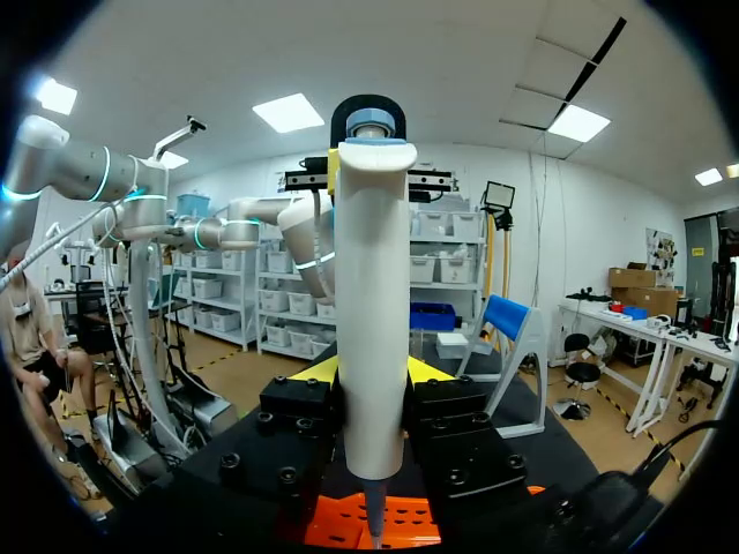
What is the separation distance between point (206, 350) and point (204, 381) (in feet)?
2.739

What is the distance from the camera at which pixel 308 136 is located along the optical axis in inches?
102.98

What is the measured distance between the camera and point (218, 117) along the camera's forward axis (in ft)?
6.138

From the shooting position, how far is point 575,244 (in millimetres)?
2311

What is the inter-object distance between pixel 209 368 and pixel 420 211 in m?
2.615

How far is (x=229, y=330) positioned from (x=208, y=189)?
2.436m

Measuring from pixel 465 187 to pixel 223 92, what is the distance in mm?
2798

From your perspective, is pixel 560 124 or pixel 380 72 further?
pixel 560 124

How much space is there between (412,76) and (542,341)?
81.58 inches

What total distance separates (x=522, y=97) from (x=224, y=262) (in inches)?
143.52

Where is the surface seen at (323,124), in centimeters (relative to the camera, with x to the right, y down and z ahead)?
(-56.1, -160.8, 230.8)

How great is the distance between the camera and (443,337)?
89.5 cm

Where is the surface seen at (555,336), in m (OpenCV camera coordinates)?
(2.272, 0.837, 2.350)

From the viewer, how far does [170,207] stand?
11.718ft

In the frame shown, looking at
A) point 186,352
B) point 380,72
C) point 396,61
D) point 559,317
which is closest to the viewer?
point 396,61

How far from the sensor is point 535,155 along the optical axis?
2405 millimetres

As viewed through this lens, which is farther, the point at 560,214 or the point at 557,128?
the point at 560,214

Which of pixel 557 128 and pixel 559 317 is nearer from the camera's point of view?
pixel 557 128

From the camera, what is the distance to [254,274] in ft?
9.218

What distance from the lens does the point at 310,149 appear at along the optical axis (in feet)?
9.697

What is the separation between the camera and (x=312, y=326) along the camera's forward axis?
2672mm

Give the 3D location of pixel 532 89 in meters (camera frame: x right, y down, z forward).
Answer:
(1.352, -1.542, 1.310)

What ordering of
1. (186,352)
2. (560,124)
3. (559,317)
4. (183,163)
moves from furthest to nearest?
(183,163) > (559,317) > (186,352) > (560,124)
